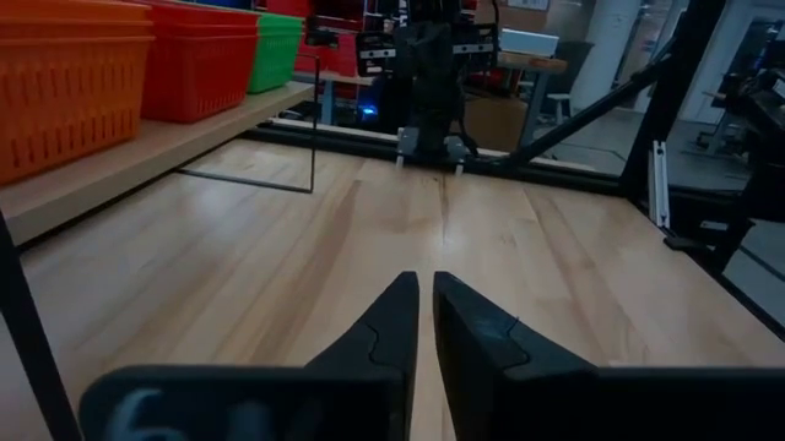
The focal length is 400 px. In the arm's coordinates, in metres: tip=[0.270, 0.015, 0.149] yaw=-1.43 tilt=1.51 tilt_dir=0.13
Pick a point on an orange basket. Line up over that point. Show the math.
Orange basket: at (71, 79)
Spot straight below the gripper: below the image
Error right in the image: about -0.161 m
Error up in the image: about 0.095 m
Image right, in the arm's axes = (cos(yaw), sin(yaw)) = (cos(-1.43), sin(-1.43)) = (0.140, -0.990)
Image up, in the arm's axes = (-sin(yaw), cos(yaw)) = (0.990, 0.140)
Move = error right * image right + error up * image up = -0.161 * (0.140, -0.990) + 0.095 * (0.990, 0.140) = (0.072, 0.173) m
Goal = tip + move = (0.270, 0.015) + (0.072, 0.173) = (0.342, 0.188) m
Distance to move = sqrt(0.072^2 + 0.173^2) = 0.187 m
Lined up already (within 0.02 m)? 0.187 >= 0.02, so no
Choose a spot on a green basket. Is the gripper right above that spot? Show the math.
Green basket: at (276, 47)
Spot straight below the gripper: below the image
Error right in the image: about -0.138 m
Error up in the image: about 0.344 m
Image right, in the arm's axes = (cos(yaw), sin(yaw)) = (cos(-1.43), sin(-1.43)) = (0.140, -0.990)
Image up, in the arm's axes = (-sin(yaw), cos(yaw)) = (0.990, 0.140)
Move = error right * image right + error up * image up = -0.138 * (0.140, -0.990) + 0.344 * (0.990, 0.140) = (0.321, 0.185) m
Goal = tip + move = (0.270, 0.015) + (0.321, 0.185) = (0.591, 0.200) m
Distance to move = sqrt(0.321^2 + 0.185^2) = 0.370 m
Lined up (within 0.02 m)? 0.370 >= 0.02, so no
